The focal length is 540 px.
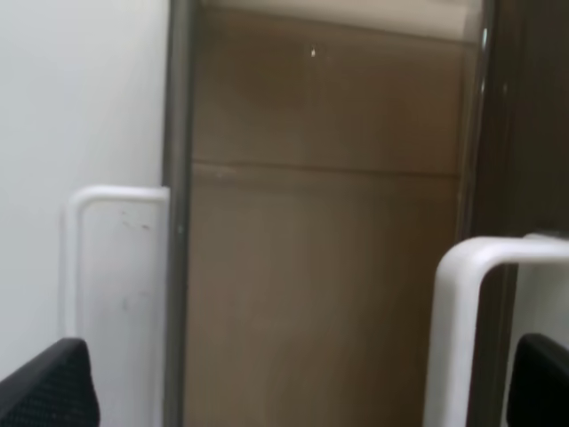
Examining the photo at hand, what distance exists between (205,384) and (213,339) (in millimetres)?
23

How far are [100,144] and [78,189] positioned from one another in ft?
0.07

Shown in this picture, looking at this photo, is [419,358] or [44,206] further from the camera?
[419,358]

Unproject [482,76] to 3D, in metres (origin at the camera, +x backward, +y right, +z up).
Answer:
(-0.283, 0.102, 0.071)

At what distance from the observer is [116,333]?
0.839 feet

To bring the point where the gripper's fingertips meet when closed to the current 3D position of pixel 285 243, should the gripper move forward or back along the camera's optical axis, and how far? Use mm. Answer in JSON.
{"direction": "forward", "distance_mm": 149}

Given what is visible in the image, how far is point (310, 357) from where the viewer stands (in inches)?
11.05

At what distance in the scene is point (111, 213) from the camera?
0.810 feet

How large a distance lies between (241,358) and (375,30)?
0.17 meters

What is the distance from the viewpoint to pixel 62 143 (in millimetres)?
238

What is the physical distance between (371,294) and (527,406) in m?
0.19

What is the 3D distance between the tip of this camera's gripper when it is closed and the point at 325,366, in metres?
0.17

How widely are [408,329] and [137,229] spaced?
5.97 inches

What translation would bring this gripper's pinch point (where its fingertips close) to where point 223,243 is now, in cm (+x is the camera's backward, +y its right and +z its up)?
(-14.0, -3.3, 1.6)

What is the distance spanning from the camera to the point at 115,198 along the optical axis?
0.25 metres

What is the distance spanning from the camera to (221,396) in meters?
0.27

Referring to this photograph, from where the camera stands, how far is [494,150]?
289mm

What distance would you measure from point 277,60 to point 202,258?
0.10 m

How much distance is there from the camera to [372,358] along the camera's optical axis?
0.29 metres

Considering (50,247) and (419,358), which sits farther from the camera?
(419,358)

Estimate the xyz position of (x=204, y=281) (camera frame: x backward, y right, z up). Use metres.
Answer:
(-0.261, -0.040, -0.032)

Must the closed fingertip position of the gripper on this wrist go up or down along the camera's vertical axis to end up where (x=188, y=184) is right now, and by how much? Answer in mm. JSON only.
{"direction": "up", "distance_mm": 44}

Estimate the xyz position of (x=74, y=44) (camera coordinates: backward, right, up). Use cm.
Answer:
(-23.3, -9.0, 7.2)

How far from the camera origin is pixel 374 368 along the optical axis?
0.29 m
